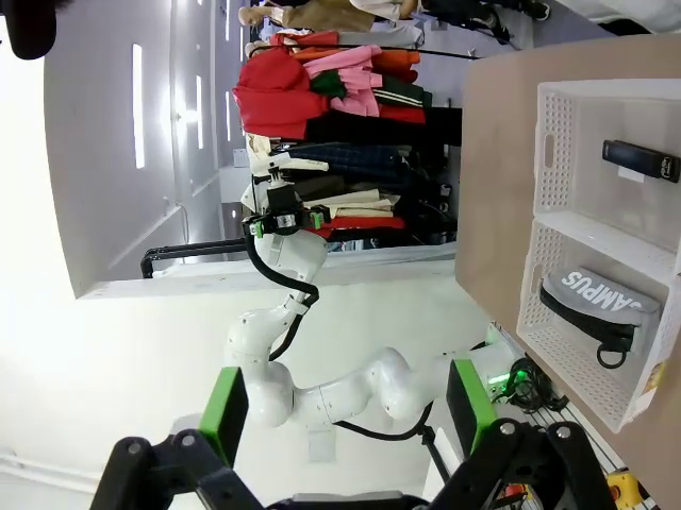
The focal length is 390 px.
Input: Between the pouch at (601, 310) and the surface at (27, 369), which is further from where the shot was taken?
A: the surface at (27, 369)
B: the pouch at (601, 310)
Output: A
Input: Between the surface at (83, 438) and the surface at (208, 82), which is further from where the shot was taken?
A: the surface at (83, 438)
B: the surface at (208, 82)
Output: B
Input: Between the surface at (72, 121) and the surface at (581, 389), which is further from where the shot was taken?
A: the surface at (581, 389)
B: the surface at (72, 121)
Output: B
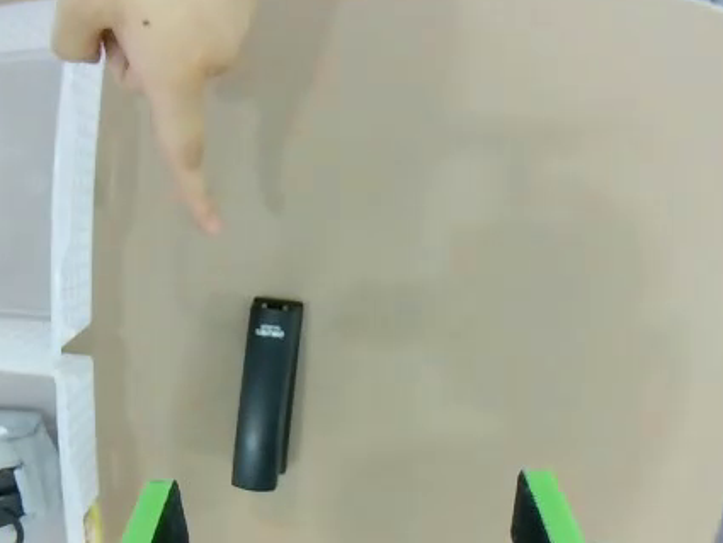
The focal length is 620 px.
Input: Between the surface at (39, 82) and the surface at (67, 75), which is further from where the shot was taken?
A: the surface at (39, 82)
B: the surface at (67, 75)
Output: A
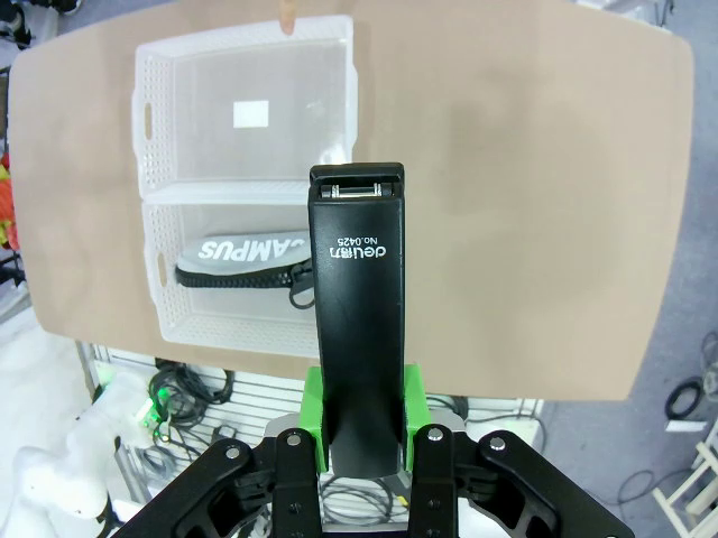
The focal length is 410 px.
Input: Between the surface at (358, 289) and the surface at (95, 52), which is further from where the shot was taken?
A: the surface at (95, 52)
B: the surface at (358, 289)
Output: A
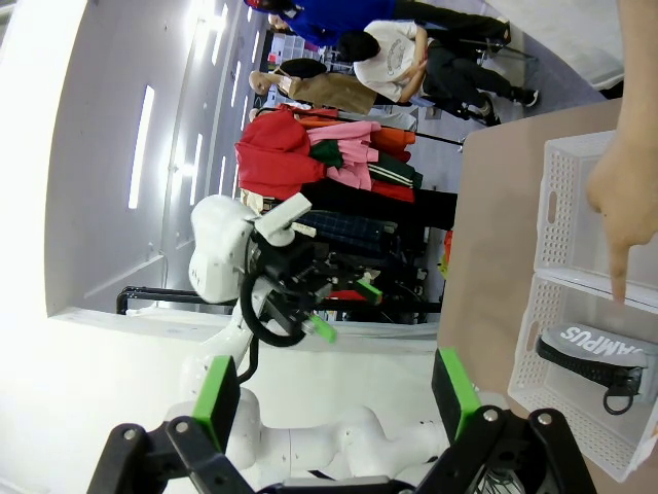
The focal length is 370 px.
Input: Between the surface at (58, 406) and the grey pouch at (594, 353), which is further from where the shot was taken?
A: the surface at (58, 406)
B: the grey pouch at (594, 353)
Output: A
